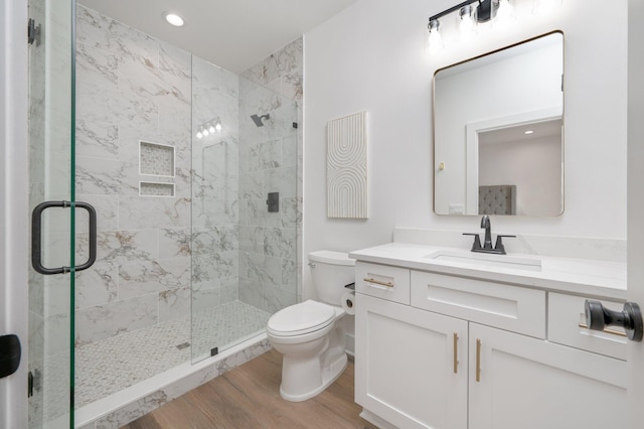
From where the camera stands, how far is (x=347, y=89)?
6.84ft

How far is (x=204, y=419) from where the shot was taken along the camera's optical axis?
1438 mm

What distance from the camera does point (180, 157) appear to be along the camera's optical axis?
2551 millimetres

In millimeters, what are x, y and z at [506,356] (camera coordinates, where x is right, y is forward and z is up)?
(671, 967, -517)

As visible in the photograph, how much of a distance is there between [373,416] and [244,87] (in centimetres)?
285

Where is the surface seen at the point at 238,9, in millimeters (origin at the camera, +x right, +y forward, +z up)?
(-644, 2066, 1589)

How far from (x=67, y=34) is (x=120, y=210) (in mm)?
1930

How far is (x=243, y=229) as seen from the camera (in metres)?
2.47

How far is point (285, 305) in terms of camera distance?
2.45 m

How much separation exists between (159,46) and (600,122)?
3196 mm

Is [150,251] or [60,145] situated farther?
[150,251]

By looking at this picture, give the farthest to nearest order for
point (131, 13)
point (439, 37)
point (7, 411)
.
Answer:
point (131, 13) > point (439, 37) > point (7, 411)

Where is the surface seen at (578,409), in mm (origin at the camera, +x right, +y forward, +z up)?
(812, 844, -617)

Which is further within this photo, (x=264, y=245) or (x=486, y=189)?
(x=264, y=245)

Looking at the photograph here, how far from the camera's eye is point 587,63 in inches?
47.6

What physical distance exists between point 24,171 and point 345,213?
176 cm

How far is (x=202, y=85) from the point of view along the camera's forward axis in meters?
2.68

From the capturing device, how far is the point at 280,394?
5.36 ft

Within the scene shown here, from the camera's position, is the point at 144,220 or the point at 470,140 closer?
the point at 470,140

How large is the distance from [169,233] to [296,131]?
1.52 metres

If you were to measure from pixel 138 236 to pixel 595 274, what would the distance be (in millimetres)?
2894

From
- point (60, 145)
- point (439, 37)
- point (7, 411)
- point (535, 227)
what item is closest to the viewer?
point (7, 411)

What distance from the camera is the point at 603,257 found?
3.81 feet
